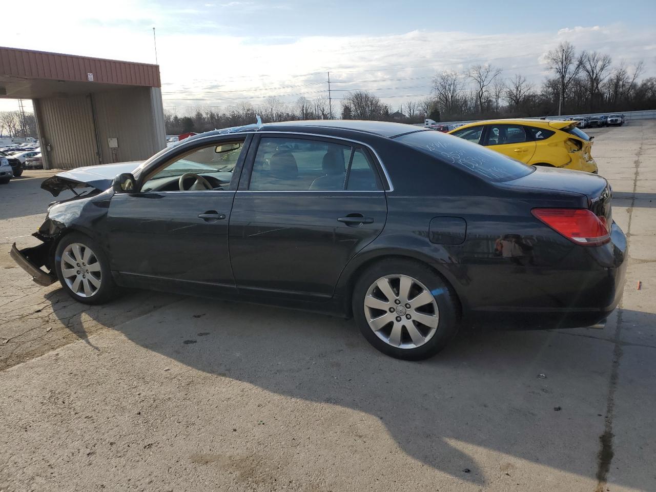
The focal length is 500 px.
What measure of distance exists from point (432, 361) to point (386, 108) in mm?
60679

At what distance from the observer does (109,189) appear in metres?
4.63

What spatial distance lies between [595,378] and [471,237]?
123 centimetres

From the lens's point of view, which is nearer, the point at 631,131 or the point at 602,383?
the point at 602,383

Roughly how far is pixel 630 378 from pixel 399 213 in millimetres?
1806

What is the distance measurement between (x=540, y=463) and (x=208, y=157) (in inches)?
137

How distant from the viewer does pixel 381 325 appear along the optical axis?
11.6ft

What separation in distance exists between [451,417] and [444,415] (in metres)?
0.04

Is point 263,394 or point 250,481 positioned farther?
point 263,394

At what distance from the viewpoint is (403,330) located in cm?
349

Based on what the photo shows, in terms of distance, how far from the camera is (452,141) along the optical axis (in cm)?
407

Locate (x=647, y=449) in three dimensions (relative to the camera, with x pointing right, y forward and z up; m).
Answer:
(1.60, 2.53, -1.02)

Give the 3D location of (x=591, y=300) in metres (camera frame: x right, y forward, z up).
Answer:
(1.60, 3.06, -0.33)

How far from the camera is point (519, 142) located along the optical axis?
9.95 meters

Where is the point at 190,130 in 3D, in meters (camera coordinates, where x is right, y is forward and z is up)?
(-13.82, 50.84, 11.60)

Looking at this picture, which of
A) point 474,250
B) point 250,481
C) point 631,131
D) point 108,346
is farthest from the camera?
point 631,131

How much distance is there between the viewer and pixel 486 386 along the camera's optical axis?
3.21 meters

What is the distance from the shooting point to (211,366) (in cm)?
358

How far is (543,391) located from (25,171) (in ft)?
110

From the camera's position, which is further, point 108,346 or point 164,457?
point 108,346

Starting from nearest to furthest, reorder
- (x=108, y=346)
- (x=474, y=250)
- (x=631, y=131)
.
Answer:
(x=474, y=250), (x=108, y=346), (x=631, y=131)

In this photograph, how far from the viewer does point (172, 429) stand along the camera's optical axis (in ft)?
9.35

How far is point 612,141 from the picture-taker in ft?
104
